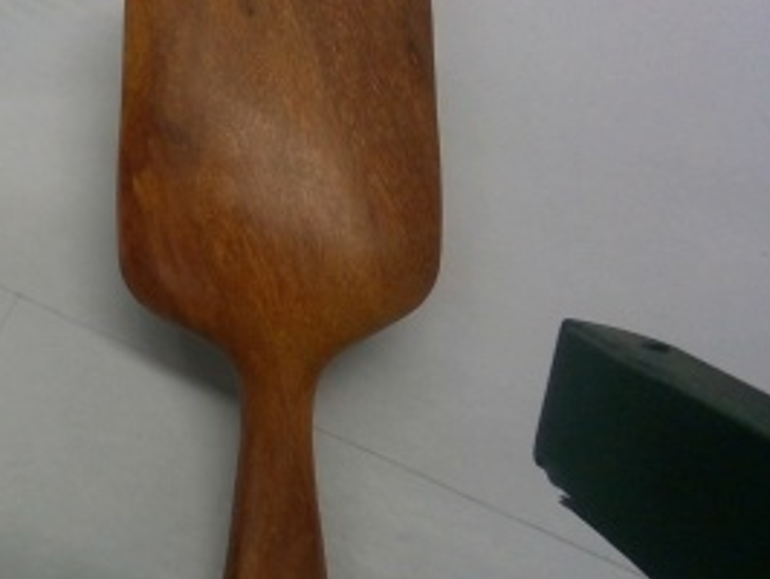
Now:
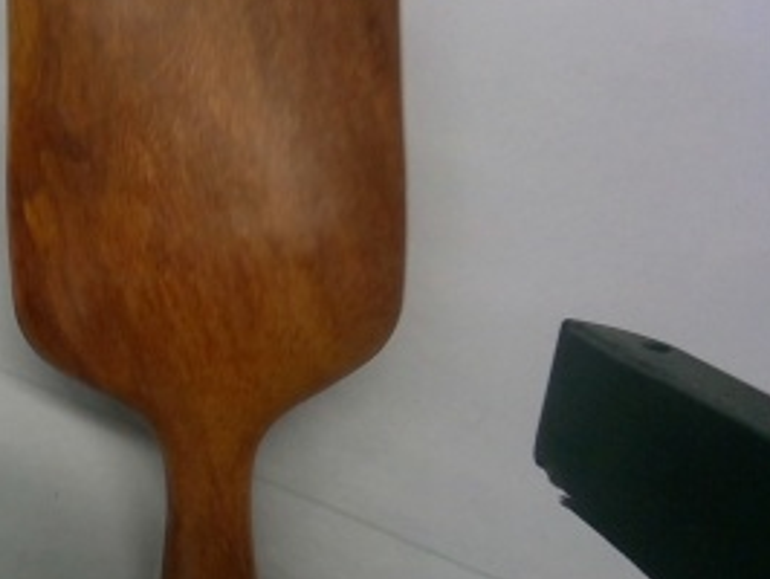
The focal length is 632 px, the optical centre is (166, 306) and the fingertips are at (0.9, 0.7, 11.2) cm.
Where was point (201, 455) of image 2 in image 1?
[272, 379]
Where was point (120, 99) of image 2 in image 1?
[213, 98]
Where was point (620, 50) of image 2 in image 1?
[624, 88]
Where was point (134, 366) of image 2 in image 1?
[219, 303]
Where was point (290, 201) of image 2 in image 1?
[347, 176]
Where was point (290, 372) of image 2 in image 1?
[347, 312]
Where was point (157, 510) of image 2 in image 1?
[229, 445]
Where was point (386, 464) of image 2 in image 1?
[428, 420]
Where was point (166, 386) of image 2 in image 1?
[245, 319]
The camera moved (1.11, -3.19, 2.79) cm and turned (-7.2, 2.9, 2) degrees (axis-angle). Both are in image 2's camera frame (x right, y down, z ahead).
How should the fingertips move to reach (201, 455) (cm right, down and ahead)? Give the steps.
Match in image 1: (272, 379)
Lens distortion: small
Corrected for the turn = (272, 379) rotated by (7.2, -2.9, -2) degrees = (240, 296)
Disparity in y = 296 - 455 = -159 px
Pixels from centre = 296 - 306 = -10 px
Depth = (focal length * move down - pixels from centre * move ahead) / disparity = (632 * (-3.19) - (-10) * 2.79) / (-159) = (-2016.08 - (-27.9)) / (-159) = -1988.18 / (-159) = 12.5 cm
Right of the camera = (x - centre x) * depth / focal length = (201 - 166) * 12.5 / 632 = 0.7 cm
Down from the camera = (y - centre y) * depth / focal length = (455 - 306) * 12.5 / 632 = 2.9 cm
From the fingertips = (right, down, depth) - fingertips = (0.7, 2.9, 12.5) - (0.9, 0.7, 11.2) = (-0.2, 2.2, 1.3) cm
Between the fingers? no
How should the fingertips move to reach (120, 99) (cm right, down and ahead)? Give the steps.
Match in image 1: (213, 98)
Lens distortion: small
Corrected for the turn = (213, 98) rotated by (7.2, -2.9, -2) degrees = (173, 5)
Disparity in y = 5 - 99 = -94 px
Pixels from centre = 5 - 306 = -301 px
Depth = (focal length * move down - pixels from centre * move ahead) / disparity = (632 * (-3.19) - (-301) * 2.79) / (-94) = (-2016.08 - (-839.79)) / (-94) = -1176.29 / (-94) = 12.5 cm
Right of the camera = (x - centre x) * depth / focal length = (120 - 166) * 12.5 / 632 = -0.9 cm
Down from the camera = (y - centre y) * depth / focal length = (99 - 306) * 12.5 / 632 = -4.1 cm
From the fingertips = (right, down, depth) - fingertips = (-0.9, -4.1, 12.5) - (0.9, 0.7, 11.2) = (-1.8, -4.8, 1.3) cm
Between the fingers? no
